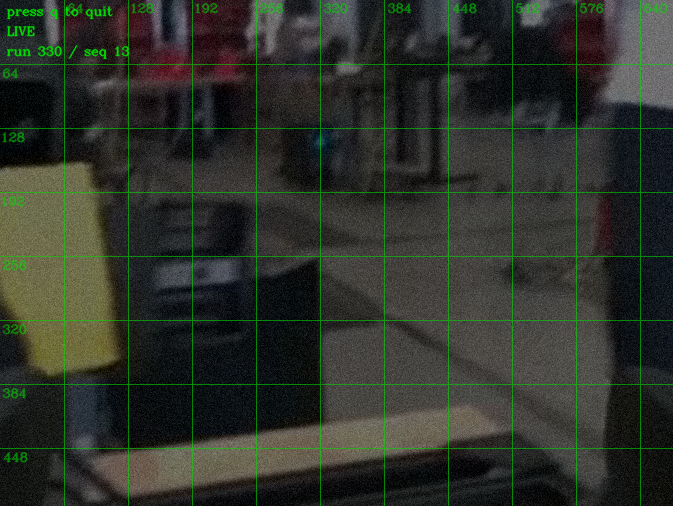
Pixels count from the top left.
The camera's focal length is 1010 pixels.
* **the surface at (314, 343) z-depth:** 8 feet
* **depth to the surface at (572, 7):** 19 feet
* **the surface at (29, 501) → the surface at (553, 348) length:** 12 feet
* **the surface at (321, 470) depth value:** 2 feet
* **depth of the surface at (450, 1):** 19 feet
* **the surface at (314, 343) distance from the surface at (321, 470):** 6 feet
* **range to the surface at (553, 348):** 12 feet
